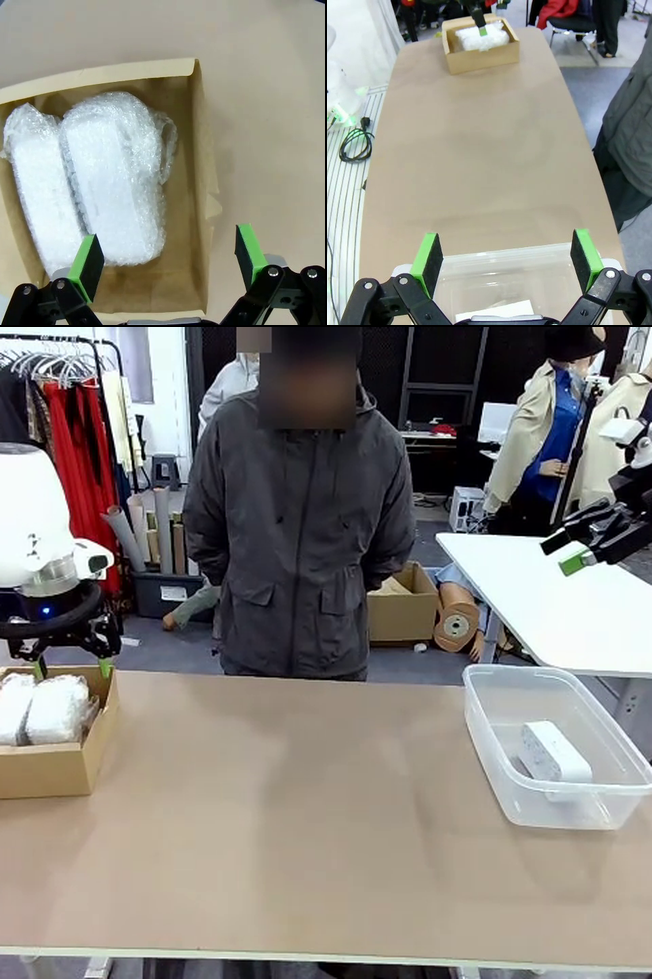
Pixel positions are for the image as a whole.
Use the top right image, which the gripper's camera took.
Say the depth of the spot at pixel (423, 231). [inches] 20.7 inches
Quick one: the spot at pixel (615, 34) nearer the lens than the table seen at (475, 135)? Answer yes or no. no
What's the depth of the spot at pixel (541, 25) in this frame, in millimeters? 2039 millimeters
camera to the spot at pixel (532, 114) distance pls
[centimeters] 67.6 centimeters
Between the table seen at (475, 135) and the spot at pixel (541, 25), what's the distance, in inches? 75.5 inches
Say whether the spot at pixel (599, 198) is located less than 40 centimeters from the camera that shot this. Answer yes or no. no
